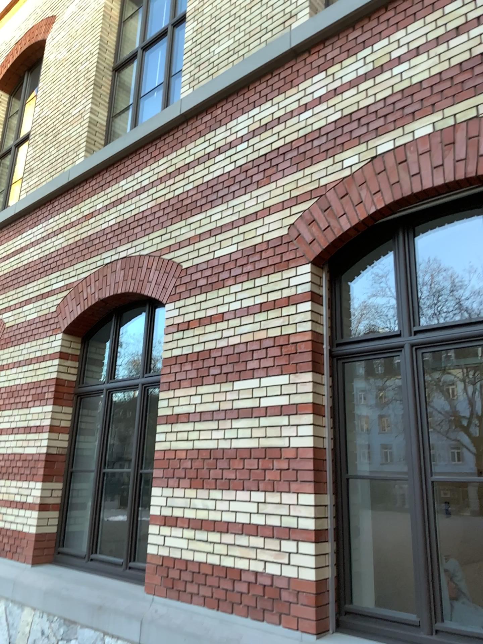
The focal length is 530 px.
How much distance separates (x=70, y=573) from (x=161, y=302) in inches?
99.5

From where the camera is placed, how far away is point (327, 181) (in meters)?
3.84

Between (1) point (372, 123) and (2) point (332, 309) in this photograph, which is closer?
(1) point (372, 123)

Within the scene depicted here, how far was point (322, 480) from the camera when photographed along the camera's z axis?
3.38 m

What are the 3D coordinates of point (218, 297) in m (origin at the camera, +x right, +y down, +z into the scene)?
(-0.17, -0.15, 4.28)

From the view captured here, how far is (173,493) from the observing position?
4.12 metres

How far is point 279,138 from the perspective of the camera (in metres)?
4.30

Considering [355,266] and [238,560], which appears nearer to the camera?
[238,560]

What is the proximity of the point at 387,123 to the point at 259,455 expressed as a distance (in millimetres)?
2425

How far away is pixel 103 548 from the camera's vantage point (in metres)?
4.78

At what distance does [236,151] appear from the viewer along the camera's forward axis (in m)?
4.61

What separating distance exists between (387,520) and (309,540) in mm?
803

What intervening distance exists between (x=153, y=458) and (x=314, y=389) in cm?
159

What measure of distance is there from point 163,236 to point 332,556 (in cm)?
304

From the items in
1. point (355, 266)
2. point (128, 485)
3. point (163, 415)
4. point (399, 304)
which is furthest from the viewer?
point (128, 485)

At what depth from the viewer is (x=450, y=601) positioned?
3.99 meters

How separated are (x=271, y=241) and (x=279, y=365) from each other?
96 cm

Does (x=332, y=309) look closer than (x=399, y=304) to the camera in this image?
No

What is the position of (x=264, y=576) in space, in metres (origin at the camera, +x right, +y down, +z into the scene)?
(0.15, 1.66, 3.40)

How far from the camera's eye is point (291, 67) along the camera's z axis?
4.38 m

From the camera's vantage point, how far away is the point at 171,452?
424 cm

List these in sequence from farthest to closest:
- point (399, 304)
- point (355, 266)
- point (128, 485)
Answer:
point (128, 485) > point (355, 266) > point (399, 304)

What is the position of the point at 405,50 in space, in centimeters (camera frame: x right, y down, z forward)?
(113, -182, 366)
